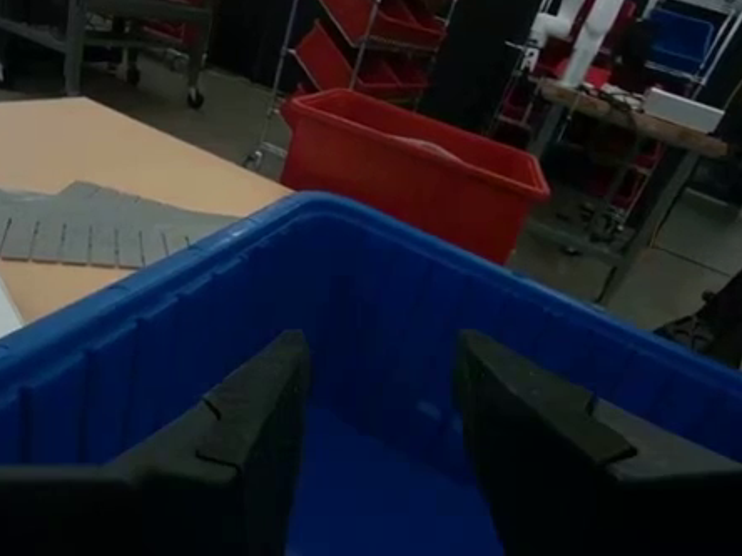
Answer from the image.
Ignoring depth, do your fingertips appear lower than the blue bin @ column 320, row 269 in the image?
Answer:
Yes.
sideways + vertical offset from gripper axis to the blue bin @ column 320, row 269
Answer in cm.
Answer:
Left by 2.2 cm, then down by 10.7 cm.
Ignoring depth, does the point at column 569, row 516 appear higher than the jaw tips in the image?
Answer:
No.
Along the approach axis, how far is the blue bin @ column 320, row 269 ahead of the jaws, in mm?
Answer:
328 mm.
